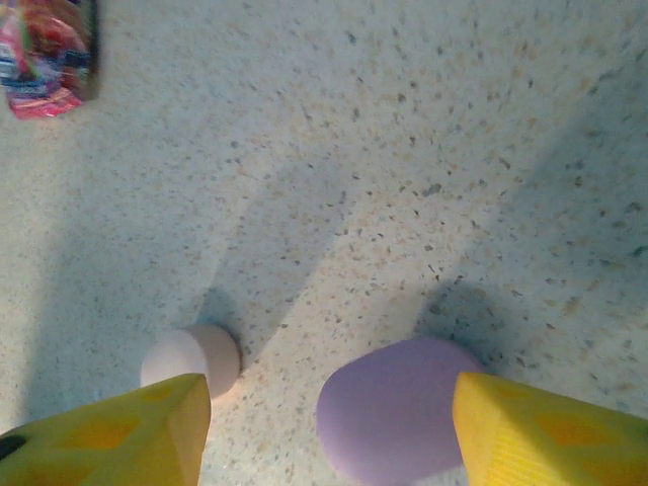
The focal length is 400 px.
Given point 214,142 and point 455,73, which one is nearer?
point 455,73

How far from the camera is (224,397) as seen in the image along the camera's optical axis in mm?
211

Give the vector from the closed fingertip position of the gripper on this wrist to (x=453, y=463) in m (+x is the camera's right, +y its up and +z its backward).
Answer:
(0.038, -0.032, -0.027)

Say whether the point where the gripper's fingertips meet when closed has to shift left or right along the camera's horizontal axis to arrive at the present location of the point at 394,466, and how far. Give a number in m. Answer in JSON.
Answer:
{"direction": "right", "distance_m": 0.020}

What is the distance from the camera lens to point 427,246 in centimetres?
14.8

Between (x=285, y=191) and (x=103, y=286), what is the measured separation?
17.6 cm

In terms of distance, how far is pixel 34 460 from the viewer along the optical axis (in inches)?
2.29

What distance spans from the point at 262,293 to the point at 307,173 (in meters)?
0.06

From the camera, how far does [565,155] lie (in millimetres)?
123

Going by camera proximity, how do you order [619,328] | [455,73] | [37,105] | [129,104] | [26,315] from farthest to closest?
[26,315] > [37,105] > [129,104] > [455,73] > [619,328]

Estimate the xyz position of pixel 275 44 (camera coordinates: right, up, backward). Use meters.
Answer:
(-0.024, 0.097, -0.189)

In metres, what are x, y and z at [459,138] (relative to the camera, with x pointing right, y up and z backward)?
(0.048, 0.039, -0.141)

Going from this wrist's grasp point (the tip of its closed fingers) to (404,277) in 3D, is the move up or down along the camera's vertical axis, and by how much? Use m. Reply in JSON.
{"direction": "up", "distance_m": 0.023}

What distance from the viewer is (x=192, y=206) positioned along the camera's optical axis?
8.84 inches

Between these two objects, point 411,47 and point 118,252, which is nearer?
point 411,47

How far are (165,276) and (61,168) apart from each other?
6.37 inches

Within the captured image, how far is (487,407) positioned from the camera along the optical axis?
75mm

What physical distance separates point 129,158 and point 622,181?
264 millimetres

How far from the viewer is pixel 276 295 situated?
190mm

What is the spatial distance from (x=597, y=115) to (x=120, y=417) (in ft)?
0.48

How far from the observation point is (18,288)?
0.37 m

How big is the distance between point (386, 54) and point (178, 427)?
148 mm

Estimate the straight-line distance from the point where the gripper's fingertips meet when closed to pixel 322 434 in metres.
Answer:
0.05

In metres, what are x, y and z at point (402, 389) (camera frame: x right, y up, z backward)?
(0.024, -0.045, -0.124)

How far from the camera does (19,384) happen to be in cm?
36.9

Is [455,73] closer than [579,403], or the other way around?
[579,403]

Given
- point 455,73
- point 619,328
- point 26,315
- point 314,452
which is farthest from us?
point 26,315
